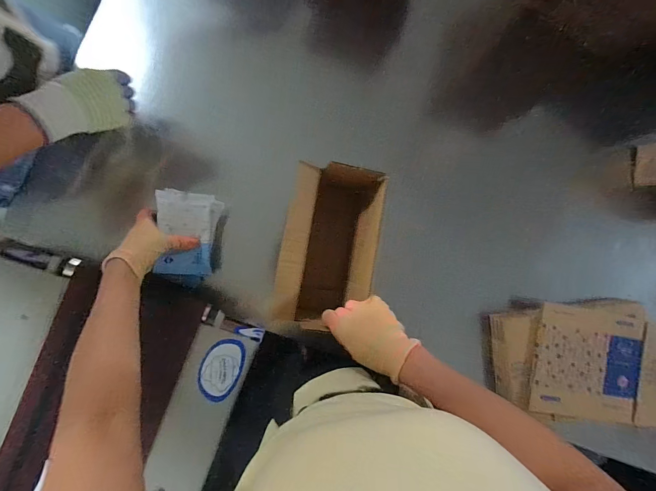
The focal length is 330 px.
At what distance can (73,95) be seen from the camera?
1.429 feet

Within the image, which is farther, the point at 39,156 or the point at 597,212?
the point at 597,212

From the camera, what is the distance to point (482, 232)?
905 millimetres

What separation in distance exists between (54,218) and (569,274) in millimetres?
1148

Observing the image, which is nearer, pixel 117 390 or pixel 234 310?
pixel 117 390

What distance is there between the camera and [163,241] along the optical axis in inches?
19.09

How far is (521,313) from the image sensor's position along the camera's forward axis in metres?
0.64

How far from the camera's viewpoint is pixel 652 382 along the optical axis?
28.64 inches

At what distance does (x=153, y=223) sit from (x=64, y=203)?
0.24m

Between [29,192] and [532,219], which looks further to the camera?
[532,219]

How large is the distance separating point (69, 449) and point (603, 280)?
104.0 centimetres

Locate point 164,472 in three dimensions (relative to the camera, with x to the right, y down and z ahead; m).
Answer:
(-0.259, 0.358, 0.522)

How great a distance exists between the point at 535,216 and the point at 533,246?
0.08 metres

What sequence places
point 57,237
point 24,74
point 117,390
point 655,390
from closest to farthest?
1. point 117,390
2. point 24,74
3. point 57,237
4. point 655,390

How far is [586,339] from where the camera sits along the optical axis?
0.65m

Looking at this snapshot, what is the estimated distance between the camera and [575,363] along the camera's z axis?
0.65 meters

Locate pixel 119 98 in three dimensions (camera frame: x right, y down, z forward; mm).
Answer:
(-309, -218, 491)

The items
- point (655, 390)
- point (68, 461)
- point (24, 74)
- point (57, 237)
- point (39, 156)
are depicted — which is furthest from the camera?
point (655, 390)

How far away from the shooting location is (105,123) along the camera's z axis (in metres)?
0.48

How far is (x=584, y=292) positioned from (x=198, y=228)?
35.54 inches

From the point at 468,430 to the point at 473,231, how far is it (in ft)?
2.40

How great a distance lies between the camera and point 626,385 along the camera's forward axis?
2.173 feet

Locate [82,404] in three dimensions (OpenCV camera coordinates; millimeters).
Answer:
(-234, 152, 315)
